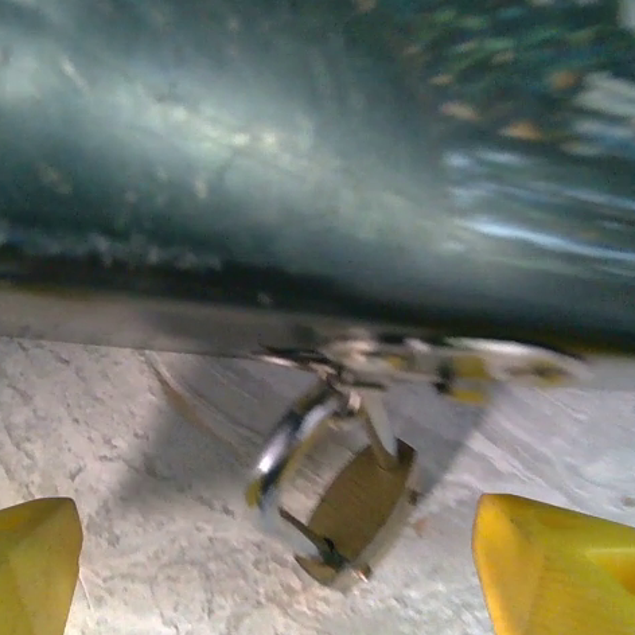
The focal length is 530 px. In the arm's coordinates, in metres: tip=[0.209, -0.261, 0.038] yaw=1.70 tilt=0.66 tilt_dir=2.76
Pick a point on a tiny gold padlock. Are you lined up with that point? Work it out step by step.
Tiny gold padlock: pixel (358, 499)
Going straight down, the gripper lands at: (235, 497)
Error right in the picture ≈ 0.018 m
Error up in the picture ≈ 0.002 m
Picture right, in the arm's axes = (cos(yaw), sin(yaw)) = (cos(1.70), sin(1.70)) = (-0.129, 0.992)
Picture up, in the arm's axes = (-sin(yaw), cos(yaw)) = (-0.992, -0.129)
Move = error right * picture right + error up * picture up = 0.018 * (-0.129, 0.992) + 0.002 * (-0.992, -0.129) = (-0.004, 0.018) m
Target = tip + move = (0.209, -0.261) + (-0.004, 0.018) = (0.205, -0.243) m
Distance to move = sqrt((-0.004)^2 + 0.018^2) = 0.018 m
Lined up (within 0.02 m)? 0.018 < 0.02, so yes
